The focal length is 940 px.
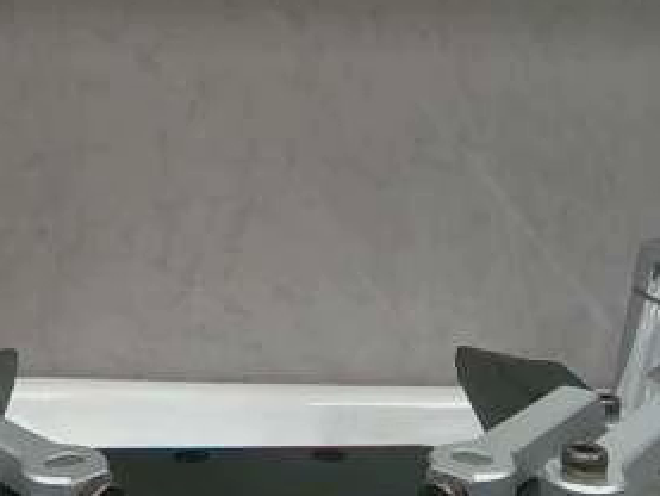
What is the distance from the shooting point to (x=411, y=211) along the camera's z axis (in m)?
0.620

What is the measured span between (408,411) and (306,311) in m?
0.091

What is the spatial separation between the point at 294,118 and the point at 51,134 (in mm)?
153

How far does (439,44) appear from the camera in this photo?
1.935 ft

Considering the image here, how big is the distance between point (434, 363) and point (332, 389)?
72 mm

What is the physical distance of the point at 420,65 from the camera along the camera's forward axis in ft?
1.941

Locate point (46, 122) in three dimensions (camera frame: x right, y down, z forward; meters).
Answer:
(-0.175, -0.077, 0.561)

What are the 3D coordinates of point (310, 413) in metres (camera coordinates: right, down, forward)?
(-0.014, 0.105, 0.621)

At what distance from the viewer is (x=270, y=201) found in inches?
23.66

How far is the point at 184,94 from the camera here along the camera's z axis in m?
0.571

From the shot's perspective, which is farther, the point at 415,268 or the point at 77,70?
the point at 415,268

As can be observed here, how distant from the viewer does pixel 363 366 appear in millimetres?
647

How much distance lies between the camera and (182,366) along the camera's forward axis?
2.048ft

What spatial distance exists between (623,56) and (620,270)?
0.468 ft

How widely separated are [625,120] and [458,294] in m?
0.154

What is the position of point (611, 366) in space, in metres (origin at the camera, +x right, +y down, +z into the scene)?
(0.187, 0.078, 0.679)

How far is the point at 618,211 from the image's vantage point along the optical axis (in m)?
0.645

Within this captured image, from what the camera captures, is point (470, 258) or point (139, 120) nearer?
point (139, 120)

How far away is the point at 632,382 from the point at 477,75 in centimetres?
20.3

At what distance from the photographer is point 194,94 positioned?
572 mm

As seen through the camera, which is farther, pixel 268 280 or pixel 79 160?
pixel 268 280
